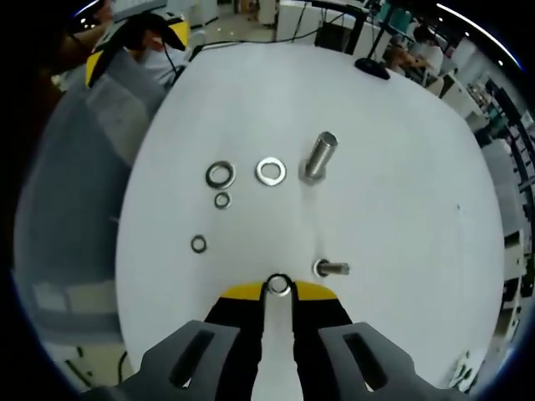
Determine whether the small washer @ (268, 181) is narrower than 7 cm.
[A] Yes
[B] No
[A]

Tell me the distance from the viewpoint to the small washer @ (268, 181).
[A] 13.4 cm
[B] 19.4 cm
[B]

